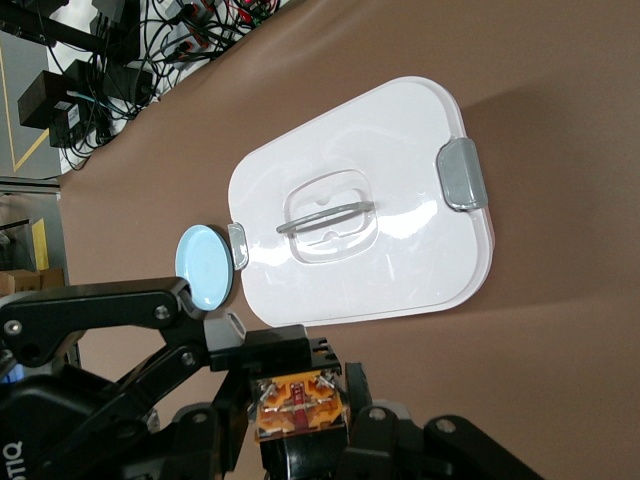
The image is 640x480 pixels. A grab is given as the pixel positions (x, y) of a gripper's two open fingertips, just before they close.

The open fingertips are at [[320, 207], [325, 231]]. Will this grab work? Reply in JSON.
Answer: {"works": true}

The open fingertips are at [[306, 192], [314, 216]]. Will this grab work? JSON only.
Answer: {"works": false, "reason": "finger_hits_object"}

